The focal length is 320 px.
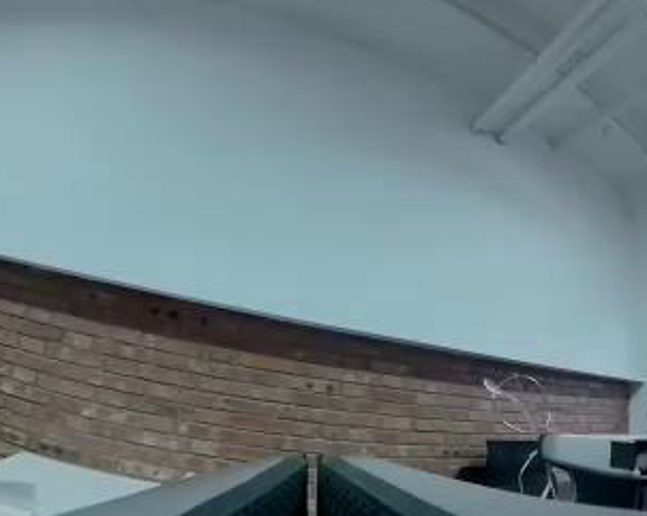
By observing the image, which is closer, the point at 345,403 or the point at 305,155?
the point at 345,403

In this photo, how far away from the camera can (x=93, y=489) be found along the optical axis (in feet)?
2.267

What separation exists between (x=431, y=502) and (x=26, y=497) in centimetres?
102.0

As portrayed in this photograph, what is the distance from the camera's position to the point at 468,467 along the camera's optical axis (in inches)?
50.49

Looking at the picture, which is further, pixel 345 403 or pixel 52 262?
pixel 345 403

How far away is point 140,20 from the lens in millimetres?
1402

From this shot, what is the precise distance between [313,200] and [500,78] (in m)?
1.546

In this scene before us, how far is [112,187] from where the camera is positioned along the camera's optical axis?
108.8cm

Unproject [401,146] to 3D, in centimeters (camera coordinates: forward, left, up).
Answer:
(159.3, -39.2, 56.2)

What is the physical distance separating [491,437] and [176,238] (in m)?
1.701

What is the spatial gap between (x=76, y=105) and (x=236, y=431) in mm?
1531

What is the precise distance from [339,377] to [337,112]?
123.2 centimetres

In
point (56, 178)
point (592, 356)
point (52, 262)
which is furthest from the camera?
point (592, 356)

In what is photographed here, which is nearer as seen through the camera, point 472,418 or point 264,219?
point 264,219

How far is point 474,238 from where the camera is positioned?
1.558 meters

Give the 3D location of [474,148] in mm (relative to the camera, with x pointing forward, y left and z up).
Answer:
(1795, -878, 649)

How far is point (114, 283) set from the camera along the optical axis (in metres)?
0.995

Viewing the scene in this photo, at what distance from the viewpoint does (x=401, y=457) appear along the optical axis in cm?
121.0

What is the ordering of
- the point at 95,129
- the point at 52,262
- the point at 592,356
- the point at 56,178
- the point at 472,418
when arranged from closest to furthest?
the point at 52,262 → the point at 56,178 → the point at 95,129 → the point at 472,418 → the point at 592,356

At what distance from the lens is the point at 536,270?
5.421ft

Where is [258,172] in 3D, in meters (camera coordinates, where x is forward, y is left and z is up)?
(1.294, 0.262, 0.353)

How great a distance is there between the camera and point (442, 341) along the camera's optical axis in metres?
1.309

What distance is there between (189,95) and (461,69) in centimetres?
159.1
